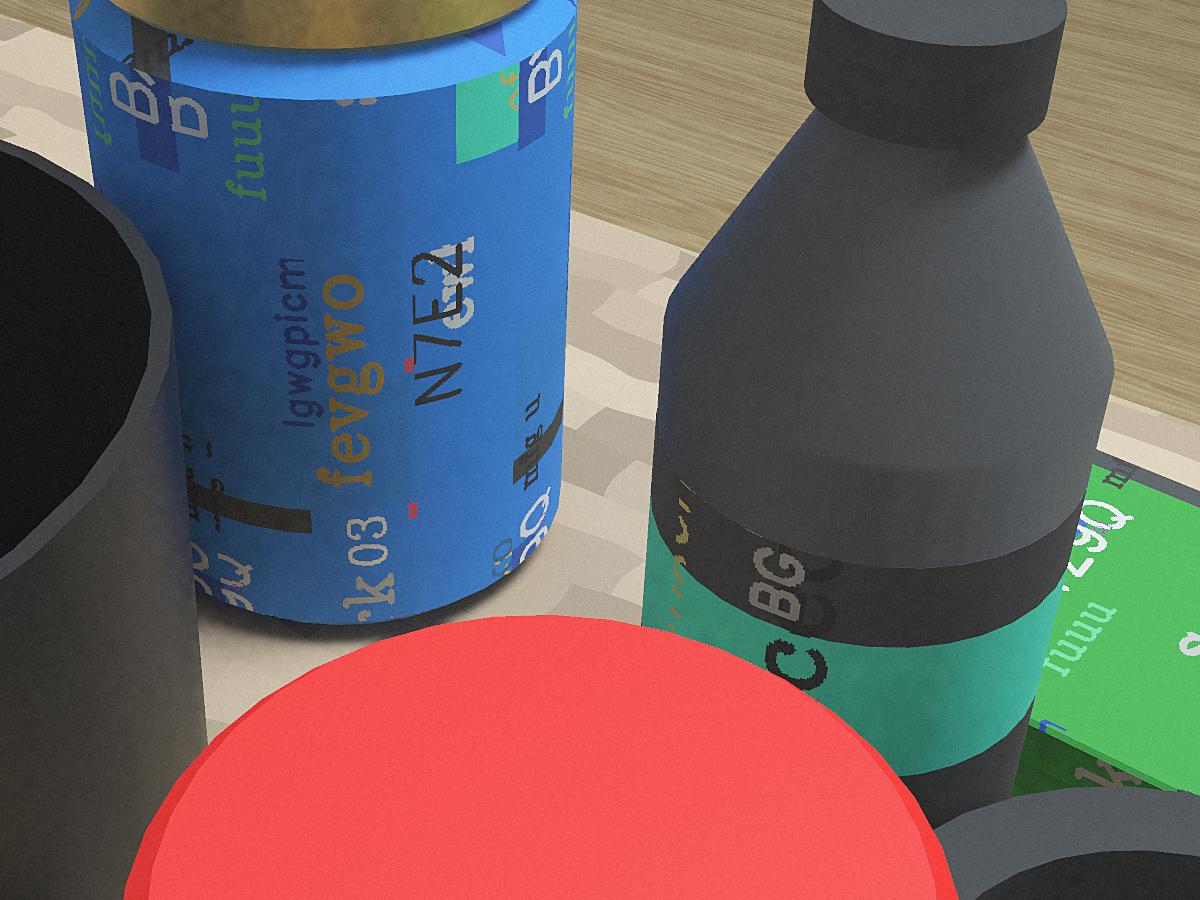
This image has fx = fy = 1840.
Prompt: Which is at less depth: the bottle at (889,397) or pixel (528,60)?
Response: The bottle at (889,397).

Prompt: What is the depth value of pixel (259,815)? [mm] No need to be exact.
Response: About 126 mm.

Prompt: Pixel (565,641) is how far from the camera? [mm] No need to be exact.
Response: About 141 mm.

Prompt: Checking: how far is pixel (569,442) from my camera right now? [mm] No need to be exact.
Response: About 414 mm.

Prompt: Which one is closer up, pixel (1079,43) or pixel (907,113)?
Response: Pixel (907,113).

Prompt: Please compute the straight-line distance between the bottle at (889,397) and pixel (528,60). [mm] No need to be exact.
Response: About 110 mm.

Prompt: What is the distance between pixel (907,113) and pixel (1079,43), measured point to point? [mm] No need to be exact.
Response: About 2729 mm.

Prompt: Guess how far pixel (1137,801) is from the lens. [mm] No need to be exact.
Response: About 267 mm.

